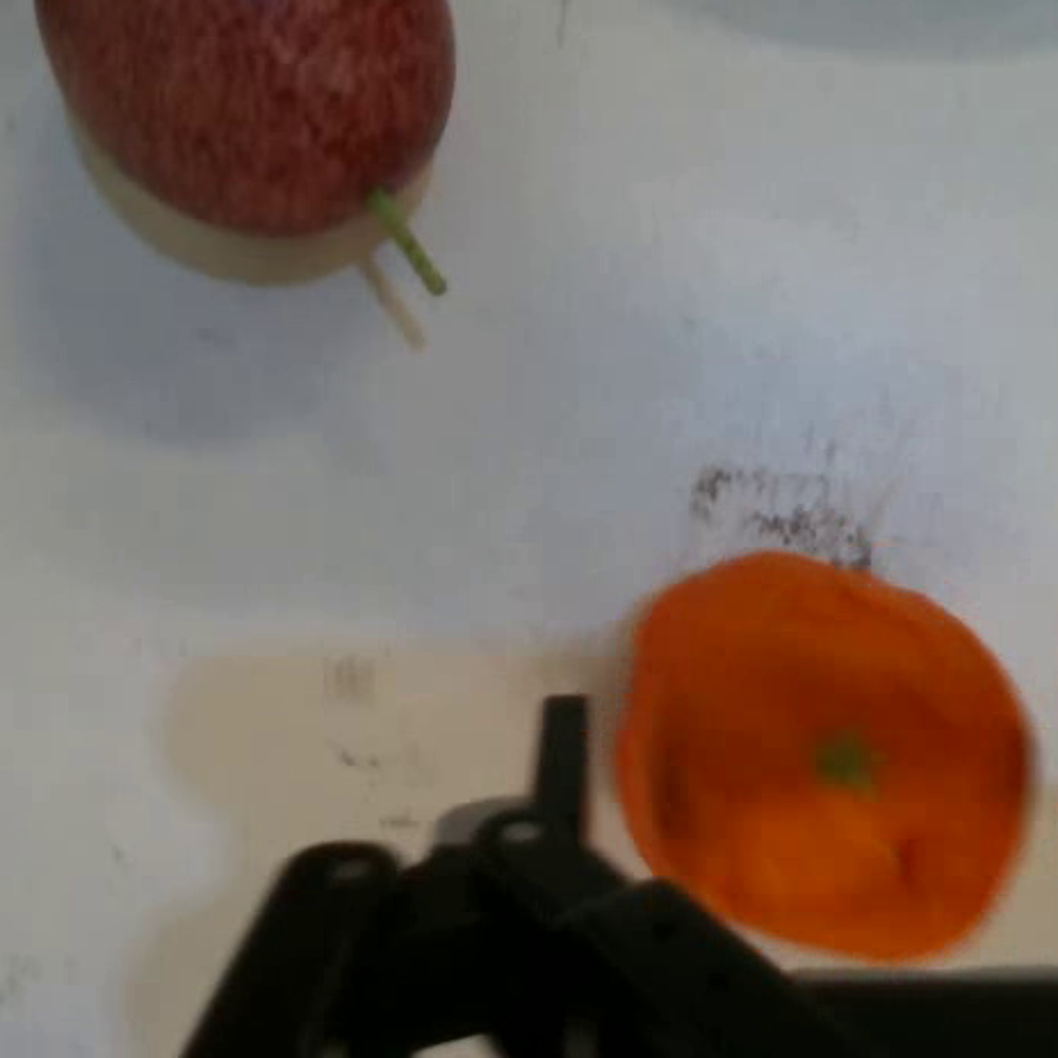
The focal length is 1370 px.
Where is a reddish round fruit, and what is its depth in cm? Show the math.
Location: (267, 94)
Endpoints: (67, 100), (450, 100)
Size in the image = 450 − 67 = 383 px
Real size ≈ 5.7 cm
Distance = focal length × real size ÷ size in the image = 1370 × 5.7 ÷ 383 = 20.4 cm
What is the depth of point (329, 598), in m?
0.243
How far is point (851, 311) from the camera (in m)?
0.246
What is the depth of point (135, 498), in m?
0.244
